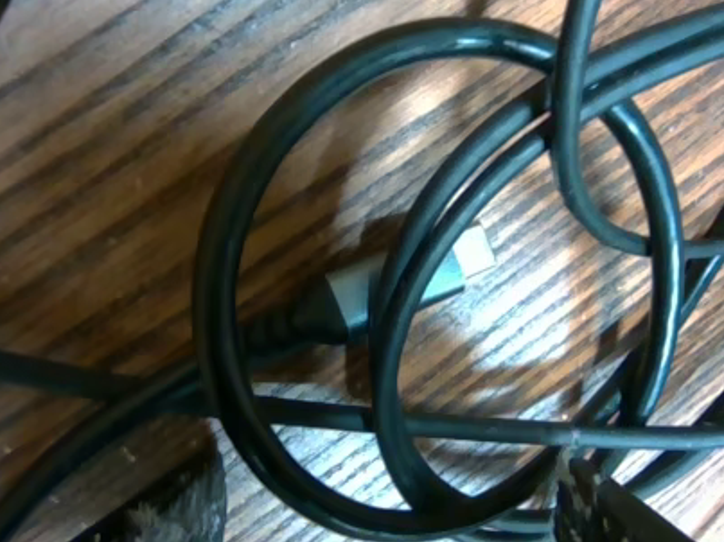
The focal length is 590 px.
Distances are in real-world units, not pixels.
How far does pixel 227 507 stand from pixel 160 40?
2.89 inches

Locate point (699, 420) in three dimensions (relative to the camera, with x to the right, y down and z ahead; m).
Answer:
(0.072, 0.032, 0.119)

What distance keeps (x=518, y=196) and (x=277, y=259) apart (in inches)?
1.61

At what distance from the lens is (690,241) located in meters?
0.104

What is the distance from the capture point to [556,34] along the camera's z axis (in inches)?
3.53

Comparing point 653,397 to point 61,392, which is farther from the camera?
point 653,397

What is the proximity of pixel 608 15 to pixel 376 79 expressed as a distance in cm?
4.0

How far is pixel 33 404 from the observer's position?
0.284ft

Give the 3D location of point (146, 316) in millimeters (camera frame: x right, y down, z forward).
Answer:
(-31, 7, 87)

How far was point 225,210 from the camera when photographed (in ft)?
0.263

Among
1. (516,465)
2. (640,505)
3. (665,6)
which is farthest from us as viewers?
(516,465)

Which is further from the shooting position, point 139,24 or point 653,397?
point 653,397

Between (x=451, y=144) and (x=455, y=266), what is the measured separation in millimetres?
19

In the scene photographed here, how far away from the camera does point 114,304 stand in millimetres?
85

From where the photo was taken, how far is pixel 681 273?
0.099 m

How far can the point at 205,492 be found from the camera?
86mm

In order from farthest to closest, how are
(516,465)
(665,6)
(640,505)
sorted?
(516,465) > (665,6) > (640,505)

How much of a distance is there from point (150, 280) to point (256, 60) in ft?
0.113

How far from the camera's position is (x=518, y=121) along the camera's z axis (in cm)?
8.6

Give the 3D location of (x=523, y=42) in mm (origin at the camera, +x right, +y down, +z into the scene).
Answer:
(24, -34, 84)

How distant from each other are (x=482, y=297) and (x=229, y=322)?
0.141 ft

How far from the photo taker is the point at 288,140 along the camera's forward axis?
0.080 m

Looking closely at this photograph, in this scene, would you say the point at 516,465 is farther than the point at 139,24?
Yes
